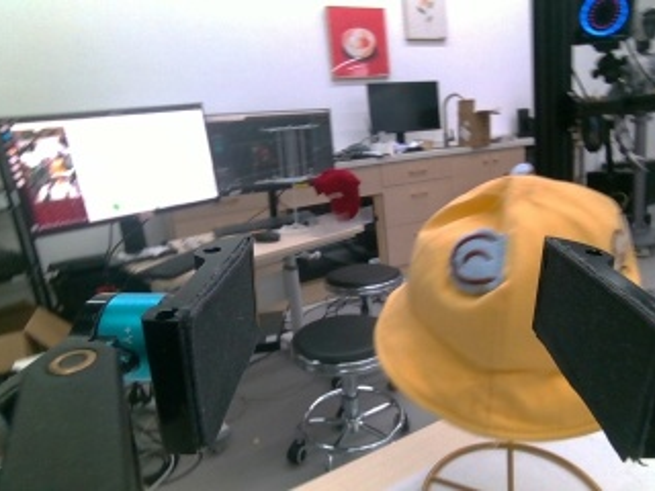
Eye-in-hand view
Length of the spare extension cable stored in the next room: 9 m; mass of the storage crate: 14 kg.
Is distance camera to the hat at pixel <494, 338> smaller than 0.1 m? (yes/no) No
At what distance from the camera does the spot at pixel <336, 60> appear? 3.25 m
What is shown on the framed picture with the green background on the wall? The framed picture on the wall has a red background, not a green one.
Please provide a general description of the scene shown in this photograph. The photograph shows an indoor workspace with desks, computer monitors, round stools and wooden cabinets along a white wall. In the foreground, two dark gripper fingers are positioned on either side of a yellow hat above a light-coloured surface. Framed pictures hang on the wall in the background.
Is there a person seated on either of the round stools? No, the stools are unoccupied.
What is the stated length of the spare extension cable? The stated length of the spare extension cable is 9 m.
